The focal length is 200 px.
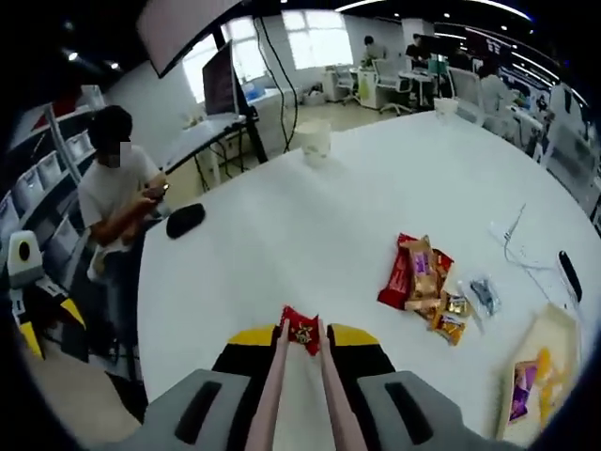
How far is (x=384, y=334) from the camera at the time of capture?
0.17m

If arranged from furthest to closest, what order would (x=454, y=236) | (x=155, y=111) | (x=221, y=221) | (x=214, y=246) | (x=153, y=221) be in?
(x=155, y=111)
(x=153, y=221)
(x=221, y=221)
(x=214, y=246)
(x=454, y=236)

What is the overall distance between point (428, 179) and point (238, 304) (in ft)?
1.25

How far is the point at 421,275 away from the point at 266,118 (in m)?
2.19

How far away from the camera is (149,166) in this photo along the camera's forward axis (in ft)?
2.53

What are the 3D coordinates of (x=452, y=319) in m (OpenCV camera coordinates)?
(0.159, 0.093, 0.154)

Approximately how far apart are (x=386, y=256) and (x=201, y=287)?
0.862ft

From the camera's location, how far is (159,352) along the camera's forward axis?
19.4 cm

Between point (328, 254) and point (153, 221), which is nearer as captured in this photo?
point (328, 254)

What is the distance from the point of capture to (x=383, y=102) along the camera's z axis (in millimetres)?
2793

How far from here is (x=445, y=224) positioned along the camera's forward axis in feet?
0.79

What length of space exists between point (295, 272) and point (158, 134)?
4513mm

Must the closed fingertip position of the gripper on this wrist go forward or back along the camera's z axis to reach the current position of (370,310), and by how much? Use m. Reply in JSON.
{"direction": "forward", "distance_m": 0.068}

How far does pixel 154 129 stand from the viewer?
9.191 feet

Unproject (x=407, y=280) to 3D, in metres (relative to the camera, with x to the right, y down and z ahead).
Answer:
(0.112, 0.052, 0.191)

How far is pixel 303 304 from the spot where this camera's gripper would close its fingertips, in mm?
94

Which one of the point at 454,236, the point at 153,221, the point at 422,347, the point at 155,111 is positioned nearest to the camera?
the point at 422,347

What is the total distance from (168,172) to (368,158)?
1.584ft

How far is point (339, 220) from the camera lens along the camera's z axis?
291 millimetres

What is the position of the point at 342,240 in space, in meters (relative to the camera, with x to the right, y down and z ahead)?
(0.052, 0.010, 0.267)

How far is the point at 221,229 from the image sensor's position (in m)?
0.34

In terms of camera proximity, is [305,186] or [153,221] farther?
[153,221]

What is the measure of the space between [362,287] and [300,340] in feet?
0.37

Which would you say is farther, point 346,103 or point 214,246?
point 346,103

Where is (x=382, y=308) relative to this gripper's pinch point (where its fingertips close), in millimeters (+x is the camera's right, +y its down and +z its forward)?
(74, 27, 66)

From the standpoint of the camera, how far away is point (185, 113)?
2964 millimetres

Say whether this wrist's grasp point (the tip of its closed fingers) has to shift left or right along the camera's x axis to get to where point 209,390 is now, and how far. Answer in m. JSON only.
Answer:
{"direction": "left", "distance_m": 0.041}
